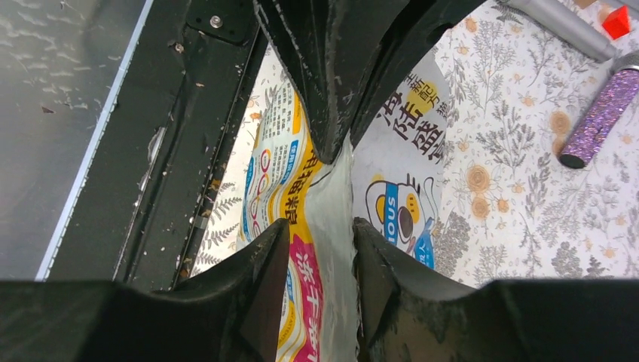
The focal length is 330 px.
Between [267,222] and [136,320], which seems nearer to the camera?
[136,320]

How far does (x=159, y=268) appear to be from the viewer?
36.0 cm

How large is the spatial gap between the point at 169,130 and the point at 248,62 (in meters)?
0.126

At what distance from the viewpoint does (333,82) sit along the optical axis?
10.9 centimetres

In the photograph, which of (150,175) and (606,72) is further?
(606,72)

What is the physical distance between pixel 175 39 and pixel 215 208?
206 mm

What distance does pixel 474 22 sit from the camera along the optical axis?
0.491 m

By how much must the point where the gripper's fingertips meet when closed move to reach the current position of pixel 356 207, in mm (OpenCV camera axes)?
(21, -4, 48)

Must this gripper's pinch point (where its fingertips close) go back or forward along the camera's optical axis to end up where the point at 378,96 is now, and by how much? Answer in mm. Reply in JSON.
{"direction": "back", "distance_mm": 26}

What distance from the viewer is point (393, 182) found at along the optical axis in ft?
0.748

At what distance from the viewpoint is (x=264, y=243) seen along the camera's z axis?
0.358 feet

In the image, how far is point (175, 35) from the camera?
1.260 feet

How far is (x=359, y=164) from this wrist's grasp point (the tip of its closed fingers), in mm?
66

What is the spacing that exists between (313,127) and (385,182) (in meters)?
0.086

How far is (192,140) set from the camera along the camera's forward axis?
0.381 m

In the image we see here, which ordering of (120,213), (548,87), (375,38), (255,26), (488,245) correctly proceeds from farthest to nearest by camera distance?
1. (548,87)
2. (488,245)
3. (255,26)
4. (120,213)
5. (375,38)

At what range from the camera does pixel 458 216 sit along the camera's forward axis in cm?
45.4

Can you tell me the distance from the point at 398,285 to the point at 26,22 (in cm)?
47.7

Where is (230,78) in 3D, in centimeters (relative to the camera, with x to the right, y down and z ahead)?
(-11.3, -13.0, 39.8)

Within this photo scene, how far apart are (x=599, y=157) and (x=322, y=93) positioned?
1.950 feet

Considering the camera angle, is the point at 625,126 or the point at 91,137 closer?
the point at 91,137

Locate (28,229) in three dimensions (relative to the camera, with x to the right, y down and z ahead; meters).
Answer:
(-0.304, 0.046, 0.333)

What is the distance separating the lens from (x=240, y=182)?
39.0 centimetres

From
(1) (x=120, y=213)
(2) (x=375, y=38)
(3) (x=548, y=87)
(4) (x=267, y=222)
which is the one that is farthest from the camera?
(3) (x=548, y=87)

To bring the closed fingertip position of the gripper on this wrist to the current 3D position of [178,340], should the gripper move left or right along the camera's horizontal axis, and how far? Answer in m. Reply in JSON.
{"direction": "left", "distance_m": 0.019}

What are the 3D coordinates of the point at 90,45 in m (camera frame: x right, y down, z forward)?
(-0.261, -0.156, 0.361)

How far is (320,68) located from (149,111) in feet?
1.033
